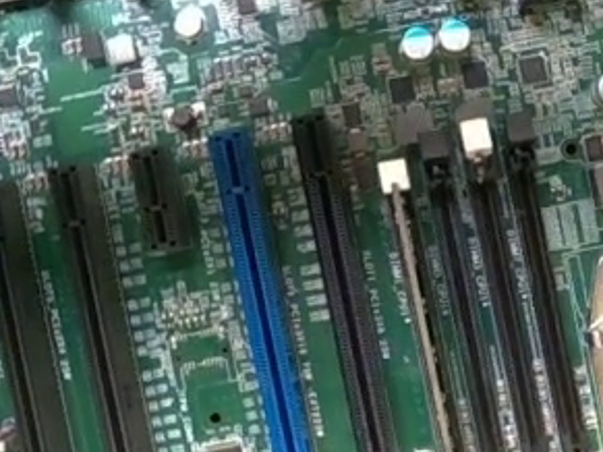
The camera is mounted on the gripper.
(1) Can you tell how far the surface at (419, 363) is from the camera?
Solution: 20.7 centimetres.
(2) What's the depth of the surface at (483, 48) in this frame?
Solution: 20.3 centimetres.
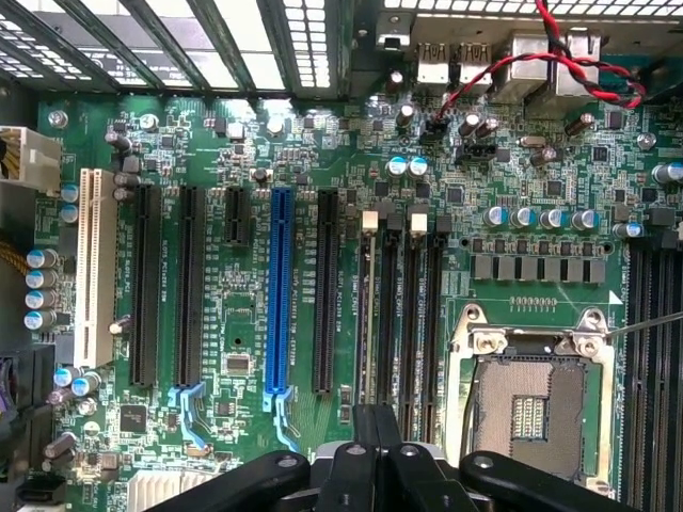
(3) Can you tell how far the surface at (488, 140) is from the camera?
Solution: 19.3 centimetres.
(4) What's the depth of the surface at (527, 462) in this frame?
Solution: 19.2 centimetres.
